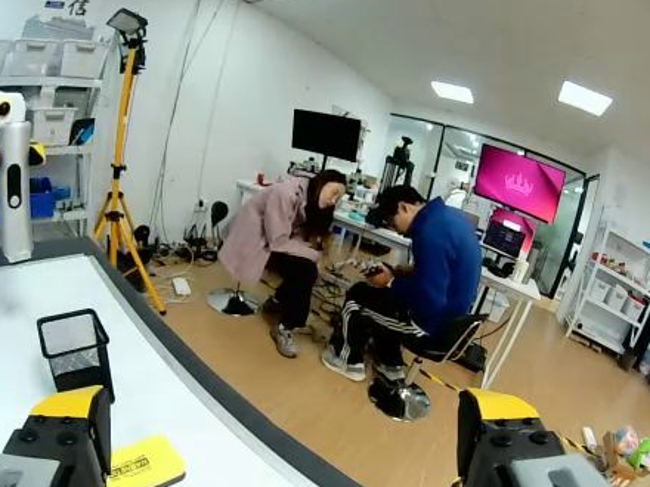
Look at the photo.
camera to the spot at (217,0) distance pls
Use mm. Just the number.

2211

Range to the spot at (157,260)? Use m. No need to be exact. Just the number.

2.40

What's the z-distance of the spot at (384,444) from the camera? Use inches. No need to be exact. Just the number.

47

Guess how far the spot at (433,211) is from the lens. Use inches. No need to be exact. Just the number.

47

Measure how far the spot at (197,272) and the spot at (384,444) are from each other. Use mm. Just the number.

1930

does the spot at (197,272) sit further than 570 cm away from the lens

no

